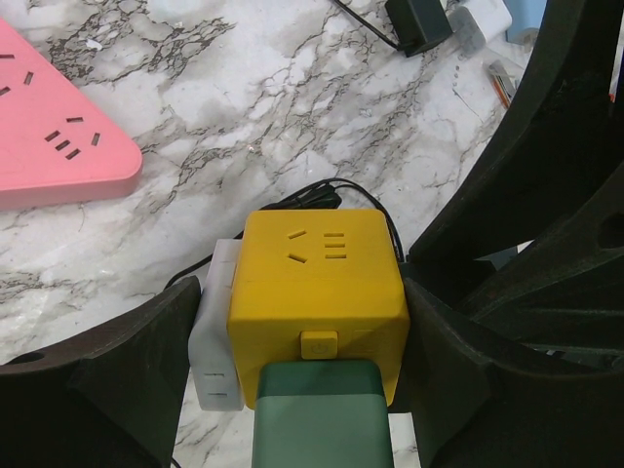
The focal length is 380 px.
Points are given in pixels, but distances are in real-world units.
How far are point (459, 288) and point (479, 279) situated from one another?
11 mm

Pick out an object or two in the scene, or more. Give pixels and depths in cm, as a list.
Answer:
- green plug (322, 414): 11.2 cm
- yellow cube socket (317, 292): 12.5 cm
- white plug (216, 341): 12.8 cm

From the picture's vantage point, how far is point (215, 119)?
26.0 centimetres

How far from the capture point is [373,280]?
0.424 feet

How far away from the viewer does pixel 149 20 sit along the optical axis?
0.25 metres

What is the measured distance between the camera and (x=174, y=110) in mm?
250

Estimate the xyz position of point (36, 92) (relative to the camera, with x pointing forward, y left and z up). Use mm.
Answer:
(194, 143, 75)

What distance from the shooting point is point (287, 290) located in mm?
126

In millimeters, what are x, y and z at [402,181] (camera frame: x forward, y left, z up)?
(316, -72, 47)

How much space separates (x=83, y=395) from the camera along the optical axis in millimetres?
71

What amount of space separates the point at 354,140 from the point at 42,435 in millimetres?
273

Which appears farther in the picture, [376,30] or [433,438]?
[376,30]

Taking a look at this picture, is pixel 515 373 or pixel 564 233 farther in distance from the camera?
pixel 564 233

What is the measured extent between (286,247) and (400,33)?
261 mm

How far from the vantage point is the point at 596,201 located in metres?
0.10

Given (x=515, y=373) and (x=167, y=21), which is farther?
(x=167, y=21)

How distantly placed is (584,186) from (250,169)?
0.639 ft

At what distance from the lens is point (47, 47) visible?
8.82 inches
